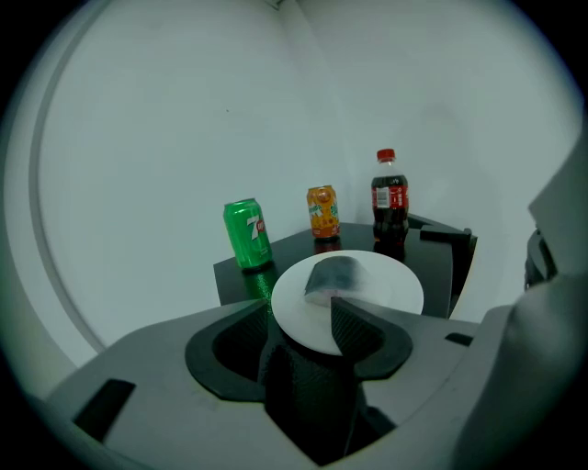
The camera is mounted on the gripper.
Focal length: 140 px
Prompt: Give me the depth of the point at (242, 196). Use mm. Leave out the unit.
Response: 336

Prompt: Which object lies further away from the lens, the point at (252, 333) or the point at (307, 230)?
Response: point at (307, 230)

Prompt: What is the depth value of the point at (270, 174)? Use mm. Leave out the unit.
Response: 390

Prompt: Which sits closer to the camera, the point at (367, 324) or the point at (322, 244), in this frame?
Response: point at (367, 324)

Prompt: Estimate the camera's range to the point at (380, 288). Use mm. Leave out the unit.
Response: 115

